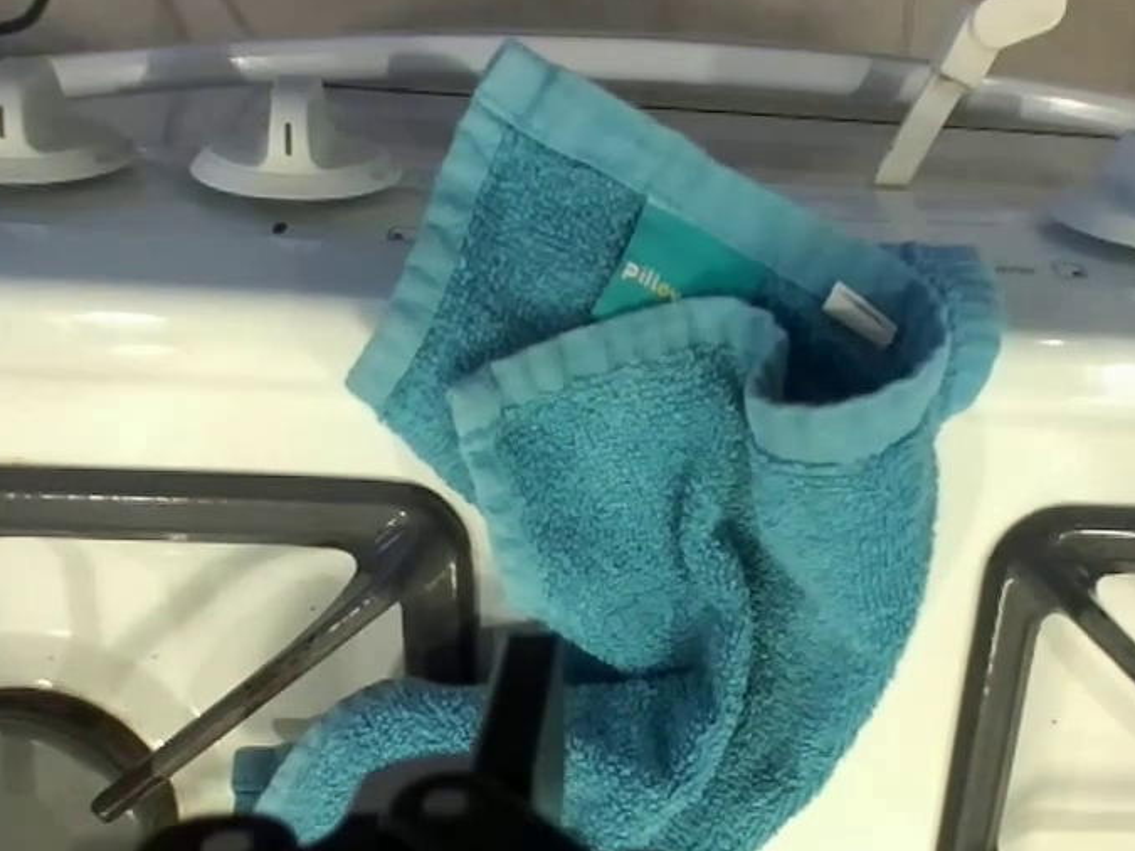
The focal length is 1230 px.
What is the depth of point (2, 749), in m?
0.34
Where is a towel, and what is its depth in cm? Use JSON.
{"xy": [668, 367], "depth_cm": 27.4}
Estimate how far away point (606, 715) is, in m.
0.30
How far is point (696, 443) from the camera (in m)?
0.28
